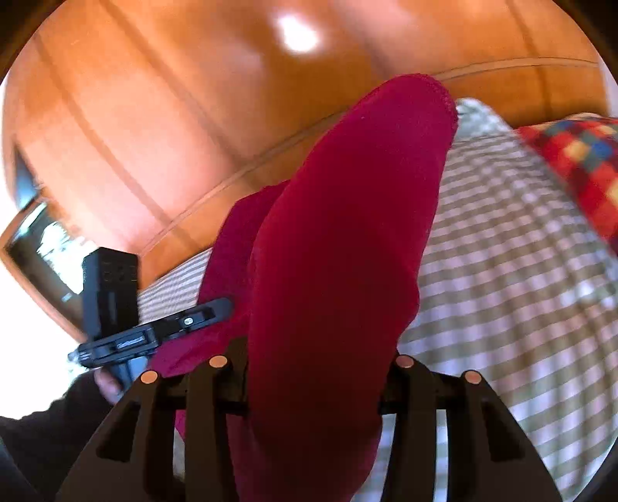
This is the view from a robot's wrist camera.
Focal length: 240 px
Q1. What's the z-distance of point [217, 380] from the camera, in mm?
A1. It's roughly 70mm from the lens.

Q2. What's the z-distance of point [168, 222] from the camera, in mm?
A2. It's roughly 716mm from the lens.

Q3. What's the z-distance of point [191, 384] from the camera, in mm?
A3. It's roughly 64mm from the lens.

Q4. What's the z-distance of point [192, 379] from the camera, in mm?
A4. It's roughly 66mm from the lens.

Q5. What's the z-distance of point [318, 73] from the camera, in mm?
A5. It's roughly 366mm from the lens.

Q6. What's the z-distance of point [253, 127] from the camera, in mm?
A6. It's roughly 470mm from the lens.

